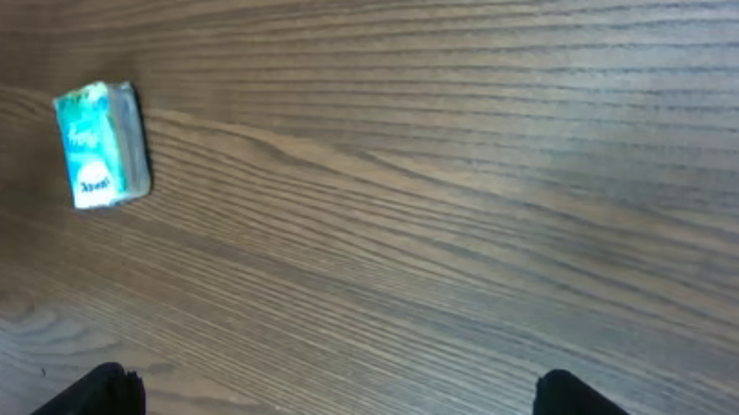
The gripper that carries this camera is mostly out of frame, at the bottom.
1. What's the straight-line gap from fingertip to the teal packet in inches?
12.5
